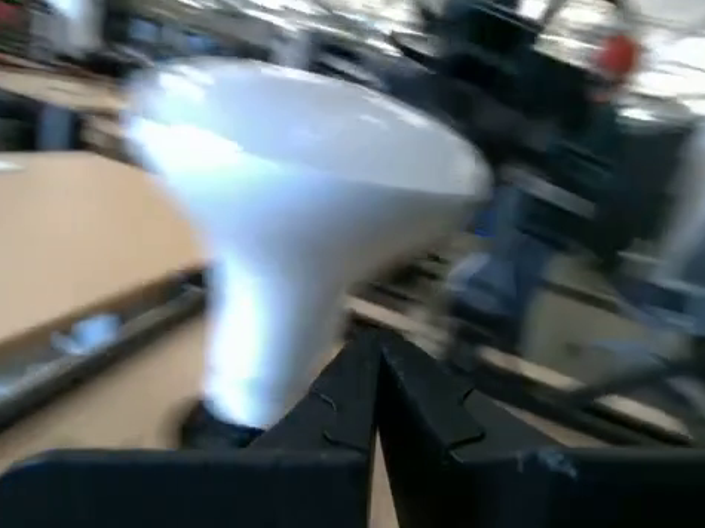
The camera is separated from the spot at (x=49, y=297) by 64.2 centimeters.
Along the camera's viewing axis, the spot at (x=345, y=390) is 7.3 centimeters out.
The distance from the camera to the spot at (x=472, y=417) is 6.6 centimeters.
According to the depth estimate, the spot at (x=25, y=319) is 57.8 centimeters from the camera.
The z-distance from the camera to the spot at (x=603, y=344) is 339.4 centimeters.
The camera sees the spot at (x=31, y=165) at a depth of 122.7 centimeters.
